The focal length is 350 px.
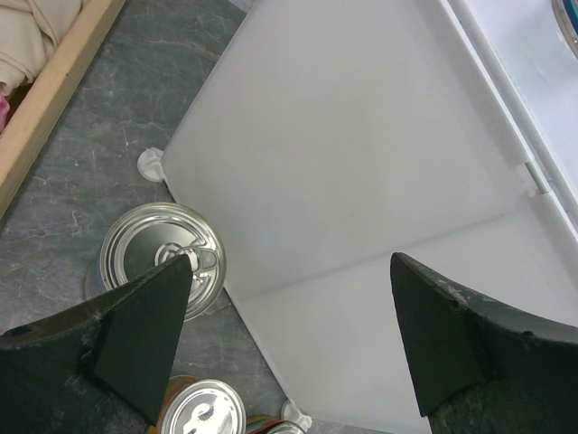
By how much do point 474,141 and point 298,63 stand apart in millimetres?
103

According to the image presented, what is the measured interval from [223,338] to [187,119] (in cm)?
21.4

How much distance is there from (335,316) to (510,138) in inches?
6.67

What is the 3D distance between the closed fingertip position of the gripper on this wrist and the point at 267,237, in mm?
134

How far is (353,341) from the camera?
0.849 feet

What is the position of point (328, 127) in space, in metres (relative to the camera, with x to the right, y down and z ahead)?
(0.019, -0.051, 0.201)

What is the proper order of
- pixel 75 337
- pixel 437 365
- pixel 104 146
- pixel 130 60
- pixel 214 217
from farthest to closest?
pixel 130 60 → pixel 104 146 → pixel 214 217 → pixel 437 365 → pixel 75 337

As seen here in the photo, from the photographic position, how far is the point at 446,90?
15.2 cm

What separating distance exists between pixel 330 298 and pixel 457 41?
17.9 cm

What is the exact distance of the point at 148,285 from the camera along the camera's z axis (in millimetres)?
108

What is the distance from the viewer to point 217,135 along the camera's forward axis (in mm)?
273

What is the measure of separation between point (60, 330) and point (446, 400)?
96mm

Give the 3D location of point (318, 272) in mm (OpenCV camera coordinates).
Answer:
(17, 41, 256)

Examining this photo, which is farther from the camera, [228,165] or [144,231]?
[228,165]

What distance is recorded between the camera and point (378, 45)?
16.4cm

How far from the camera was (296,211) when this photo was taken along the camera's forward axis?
24.7cm

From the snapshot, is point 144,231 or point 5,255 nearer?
point 144,231

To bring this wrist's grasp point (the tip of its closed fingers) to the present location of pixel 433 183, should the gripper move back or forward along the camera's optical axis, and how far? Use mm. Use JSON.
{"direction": "forward", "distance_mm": 23}

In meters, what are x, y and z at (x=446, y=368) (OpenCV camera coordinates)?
(0.040, 0.040, 0.092)

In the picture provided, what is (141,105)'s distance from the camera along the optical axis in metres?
0.384

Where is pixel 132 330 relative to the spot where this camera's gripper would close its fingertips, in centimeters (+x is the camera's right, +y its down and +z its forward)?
(-4.2, 1.2, -5.4)

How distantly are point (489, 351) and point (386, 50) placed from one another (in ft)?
0.454

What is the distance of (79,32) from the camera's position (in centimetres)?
31.7

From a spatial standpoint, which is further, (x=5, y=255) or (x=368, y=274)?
(x=5, y=255)

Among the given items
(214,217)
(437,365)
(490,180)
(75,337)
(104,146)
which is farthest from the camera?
(104,146)

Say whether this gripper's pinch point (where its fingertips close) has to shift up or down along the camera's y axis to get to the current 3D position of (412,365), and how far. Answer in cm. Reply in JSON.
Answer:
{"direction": "down", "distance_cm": 3.2}

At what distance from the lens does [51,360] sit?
0.211ft
